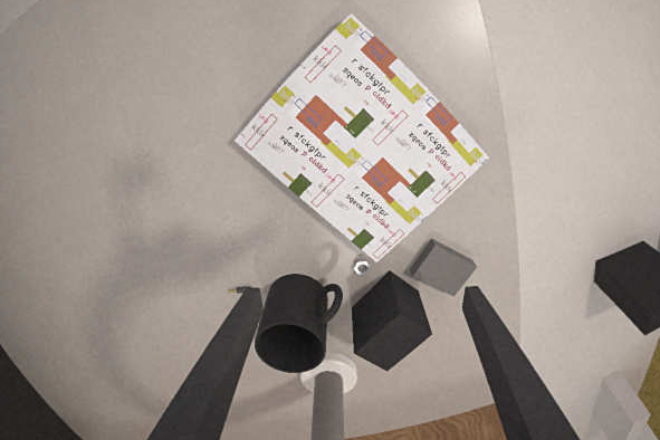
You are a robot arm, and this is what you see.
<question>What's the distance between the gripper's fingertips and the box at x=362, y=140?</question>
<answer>0.235 metres</answer>
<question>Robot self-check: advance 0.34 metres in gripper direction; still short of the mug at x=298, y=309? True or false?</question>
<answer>false</answer>
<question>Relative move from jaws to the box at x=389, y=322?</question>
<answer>right by 0.032 metres, then down by 0.162 metres, then forward by 0.181 metres</answer>
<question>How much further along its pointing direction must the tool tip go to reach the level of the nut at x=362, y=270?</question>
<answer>0.266 metres</answer>
